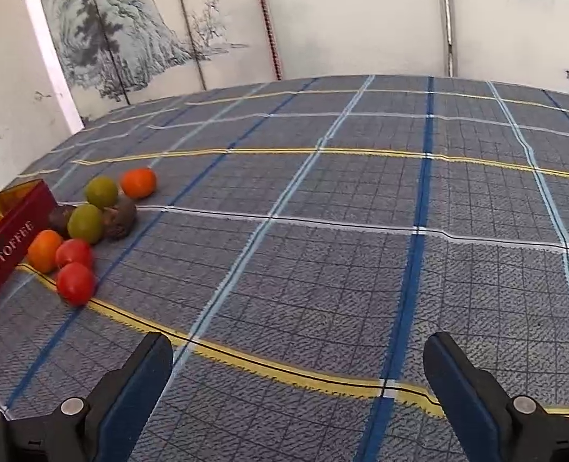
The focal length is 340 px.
Question: Find the depth of the surface at column 270, row 38.
Answer: 33.9 inches

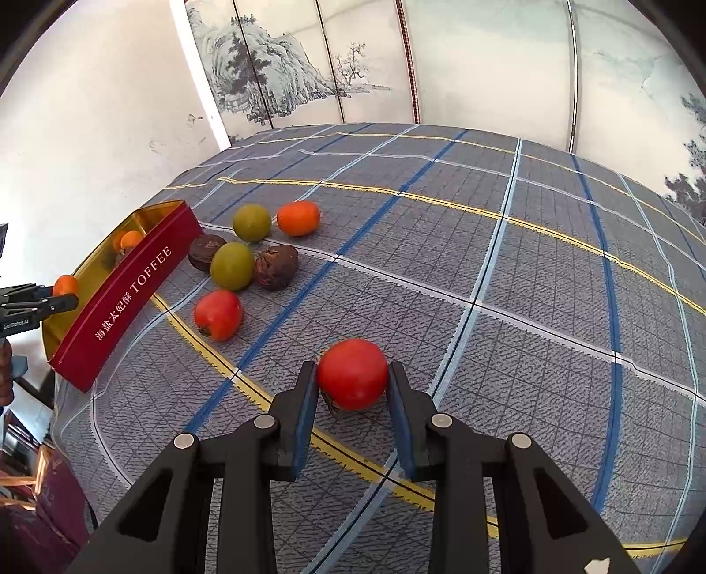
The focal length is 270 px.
Question: Find the depth of the surface at column 286, row 121.
Answer: 47.6 inches

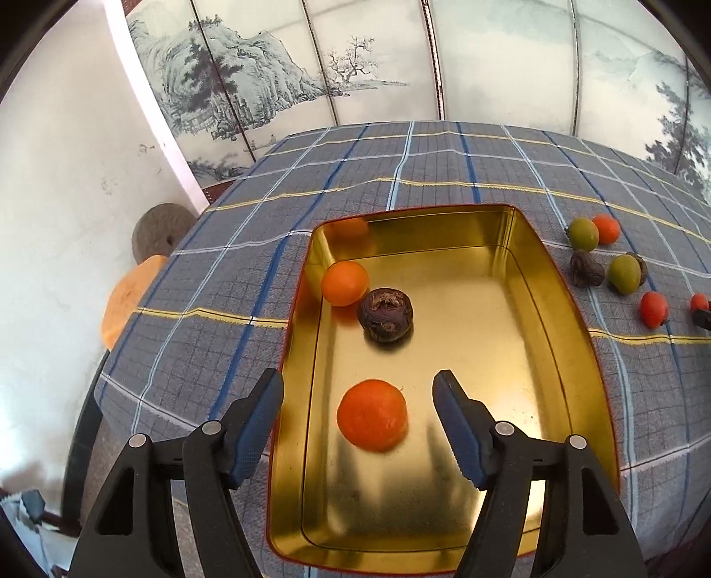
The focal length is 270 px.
Question: Find the depth of the surface at column 353, row 481.
Answer: 5.5 inches

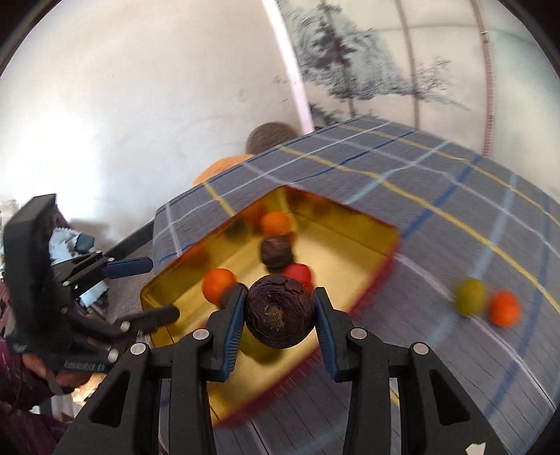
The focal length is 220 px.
Question: Find the depth of the surface at column 209, row 183.
Answer: 19.2 inches

